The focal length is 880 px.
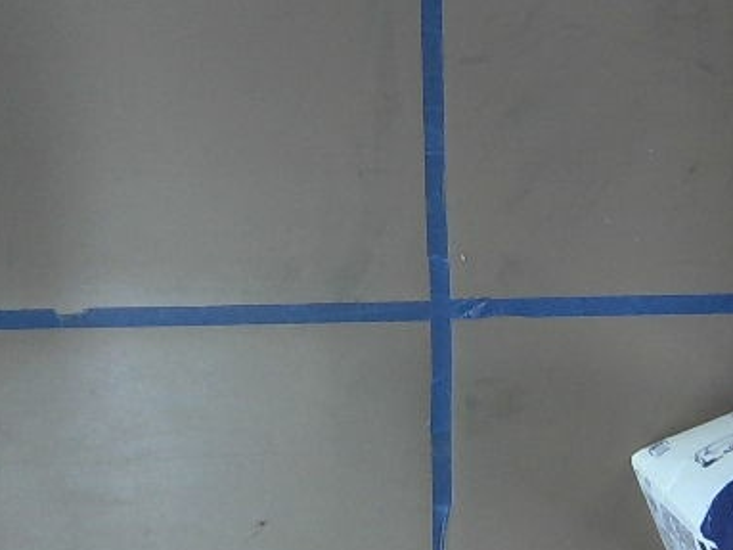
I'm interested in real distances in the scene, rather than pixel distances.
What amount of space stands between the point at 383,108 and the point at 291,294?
10.1 centimetres

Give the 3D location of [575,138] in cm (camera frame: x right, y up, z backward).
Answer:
(10.1, 6.6, -42.2)

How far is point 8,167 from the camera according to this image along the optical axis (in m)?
0.45

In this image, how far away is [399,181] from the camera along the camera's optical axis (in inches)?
17.06

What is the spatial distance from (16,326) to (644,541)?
1.105 feet

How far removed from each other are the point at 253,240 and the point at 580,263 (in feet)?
0.53

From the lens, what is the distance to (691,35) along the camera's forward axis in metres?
0.41

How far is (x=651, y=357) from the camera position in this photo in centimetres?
43.1

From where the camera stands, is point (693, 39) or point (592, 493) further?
point (592, 493)

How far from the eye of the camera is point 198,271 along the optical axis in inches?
17.65

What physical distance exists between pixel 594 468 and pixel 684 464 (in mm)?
67

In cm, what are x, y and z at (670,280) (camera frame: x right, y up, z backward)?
(15.0, -0.3, -42.5)

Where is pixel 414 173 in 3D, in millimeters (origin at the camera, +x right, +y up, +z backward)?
(23, 49, -432)

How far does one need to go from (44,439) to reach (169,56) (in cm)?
20.2

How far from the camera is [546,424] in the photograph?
1.444 feet

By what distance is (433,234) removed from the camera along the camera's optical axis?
0.43m

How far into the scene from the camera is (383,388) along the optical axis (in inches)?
17.56

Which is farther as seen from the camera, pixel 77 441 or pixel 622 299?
pixel 77 441

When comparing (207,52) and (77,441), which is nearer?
(207,52)

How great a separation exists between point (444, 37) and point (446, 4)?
0.01 m

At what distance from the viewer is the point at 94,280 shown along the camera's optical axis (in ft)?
1.49
